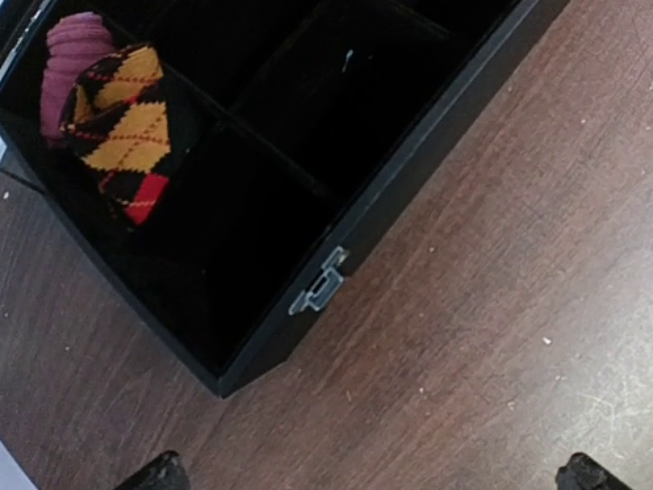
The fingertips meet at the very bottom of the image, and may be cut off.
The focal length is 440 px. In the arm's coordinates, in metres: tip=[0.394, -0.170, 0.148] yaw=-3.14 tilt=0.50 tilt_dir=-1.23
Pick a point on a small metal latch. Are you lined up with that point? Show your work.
Small metal latch: at (314, 298)
Where the gripper would land: (420, 368)
Offset right in the picture: about -0.034 m
Offset up in the picture: about 0.040 m
Picture right, in the arm's axes = (cos(yaw), sin(yaw)) = (cos(-3.14), sin(-3.14)) = (-1.000, -0.002)
Picture up, in the arm's axes = (-sin(yaw), cos(yaw)) = (0.002, -1.000)
Move = offset right * picture right + offset up * picture up = -0.034 * (-1.000, -0.002) + 0.040 * (0.002, -1.000) = (0.034, -0.040) m
Target = tip + move = (0.394, -0.170) + (0.034, -0.040) = (0.428, -0.210) m
Length of the move = sqrt(0.034^2 + (-0.040)^2) = 0.052 m
Lined up (within 0.02 m)? 0.052 >= 0.02, so no
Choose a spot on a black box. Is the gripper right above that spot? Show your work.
Black box: at (335, 55)
Where the gripper would land: (420, 368)
Offset right in the picture: about -0.041 m
Offset up in the picture: about 0.165 m
Picture right, in the arm's axes = (cos(yaw), sin(yaw)) = (cos(-3.14), sin(-3.14)) = (-1.000, -0.002)
Picture up, in the arm's axes = (-sin(yaw), cos(yaw)) = (0.002, -1.000)
Move = offset right * picture right + offset up * picture up = -0.041 * (-1.000, -0.002) + 0.165 * (0.002, -1.000) = (0.041, -0.165) m
Target = tip + move = (0.394, -0.170) + (0.041, -0.165) = (0.435, -0.335) m
Length of the move = sqrt(0.041^2 + (-0.165)^2) = 0.170 m
Lined up (within 0.02 m)? 0.170 >= 0.02, so no
